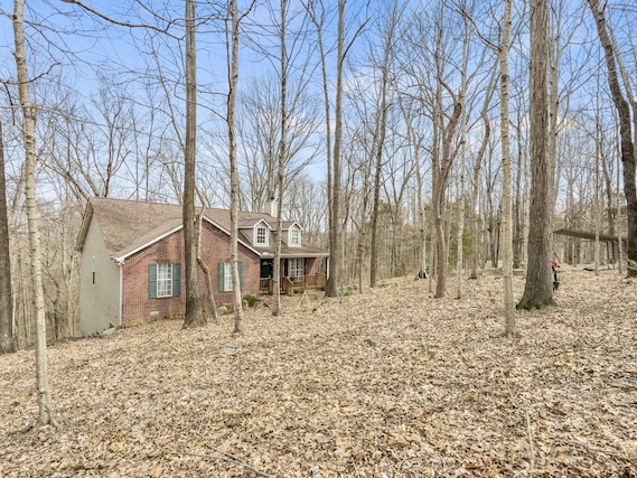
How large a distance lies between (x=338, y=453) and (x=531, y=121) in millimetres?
7160

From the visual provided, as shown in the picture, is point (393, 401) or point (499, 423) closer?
point (499, 423)

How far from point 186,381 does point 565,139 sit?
93.6 feet

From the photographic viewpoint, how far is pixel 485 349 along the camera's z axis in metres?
4.96

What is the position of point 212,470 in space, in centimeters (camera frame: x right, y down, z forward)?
(-92, 201, 293)

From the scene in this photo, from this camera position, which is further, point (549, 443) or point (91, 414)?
point (91, 414)

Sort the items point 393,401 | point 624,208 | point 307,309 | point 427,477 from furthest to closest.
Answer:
point 624,208
point 307,309
point 393,401
point 427,477

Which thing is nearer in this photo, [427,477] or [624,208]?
[427,477]

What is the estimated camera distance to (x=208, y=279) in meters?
11.3

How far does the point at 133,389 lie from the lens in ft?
17.1

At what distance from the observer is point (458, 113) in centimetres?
940

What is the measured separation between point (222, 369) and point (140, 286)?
35.2 ft

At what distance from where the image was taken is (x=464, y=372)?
430cm

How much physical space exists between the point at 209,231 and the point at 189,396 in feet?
42.4

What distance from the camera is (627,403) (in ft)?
9.94

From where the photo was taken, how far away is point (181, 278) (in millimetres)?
15587

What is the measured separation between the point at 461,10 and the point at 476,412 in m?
6.28

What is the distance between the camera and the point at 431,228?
996 inches

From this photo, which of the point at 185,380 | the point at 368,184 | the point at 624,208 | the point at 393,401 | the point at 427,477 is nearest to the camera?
the point at 427,477

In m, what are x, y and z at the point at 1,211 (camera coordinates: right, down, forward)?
(-8.45, -0.75, 9.19)

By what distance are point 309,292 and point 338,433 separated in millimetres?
16920

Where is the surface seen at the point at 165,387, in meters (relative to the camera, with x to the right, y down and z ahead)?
(-2.27, 2.21, 5.03)

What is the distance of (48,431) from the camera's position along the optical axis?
12.9ft
